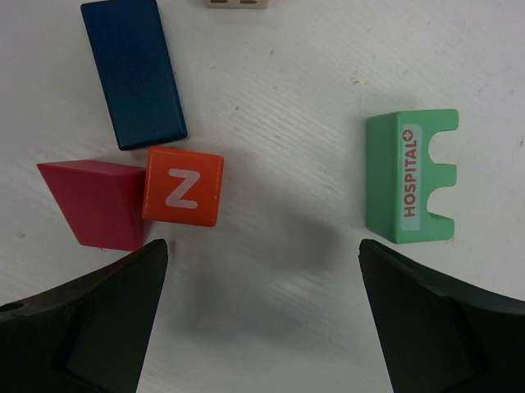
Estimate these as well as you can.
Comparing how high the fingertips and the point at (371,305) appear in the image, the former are higher.
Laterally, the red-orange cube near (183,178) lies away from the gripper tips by 3.1 centimetres to the left.
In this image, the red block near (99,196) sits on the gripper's left.
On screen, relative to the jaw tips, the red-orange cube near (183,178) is higher.
